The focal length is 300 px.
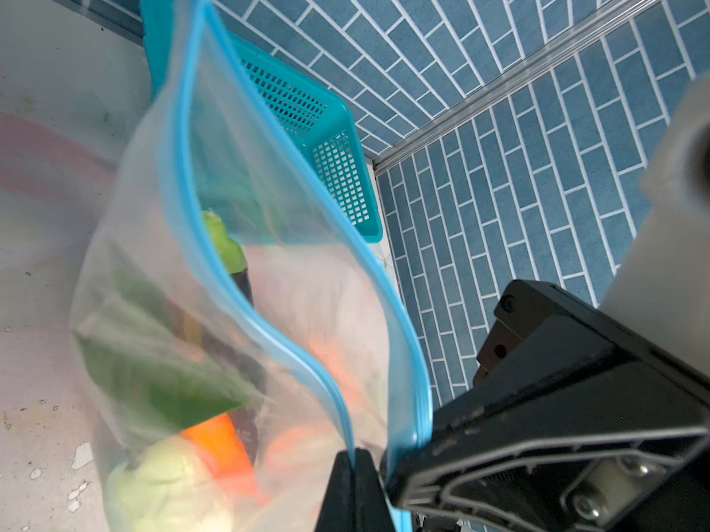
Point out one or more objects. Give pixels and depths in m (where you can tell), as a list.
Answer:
- light-blue zipper (270,330)
- teal perforated basket (328,133): 0.604 m

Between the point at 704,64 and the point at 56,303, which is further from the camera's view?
the point at 704,64

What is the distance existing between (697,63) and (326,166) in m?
0.639

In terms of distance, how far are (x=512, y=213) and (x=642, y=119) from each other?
0.243 m

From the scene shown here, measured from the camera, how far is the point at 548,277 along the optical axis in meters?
0.636

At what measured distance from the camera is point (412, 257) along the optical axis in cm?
83.7

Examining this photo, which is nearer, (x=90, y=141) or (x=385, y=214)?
(x=90, y=141)

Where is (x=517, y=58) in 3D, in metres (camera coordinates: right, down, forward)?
(0.335, -0.397, 0.655)

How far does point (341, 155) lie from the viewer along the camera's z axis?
0.596 m

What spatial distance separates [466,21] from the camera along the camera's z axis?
0.544 m

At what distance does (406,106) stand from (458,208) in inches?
10.09

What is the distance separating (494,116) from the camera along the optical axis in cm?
71.6

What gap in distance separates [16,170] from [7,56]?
11.4 cm

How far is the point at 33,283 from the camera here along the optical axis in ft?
0.881

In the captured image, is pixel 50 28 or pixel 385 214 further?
pixel 385 214

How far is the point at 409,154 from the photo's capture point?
0.842 metres

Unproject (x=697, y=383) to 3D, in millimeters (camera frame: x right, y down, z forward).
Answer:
(85, 27, 72)

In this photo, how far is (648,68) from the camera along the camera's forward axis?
0.563m
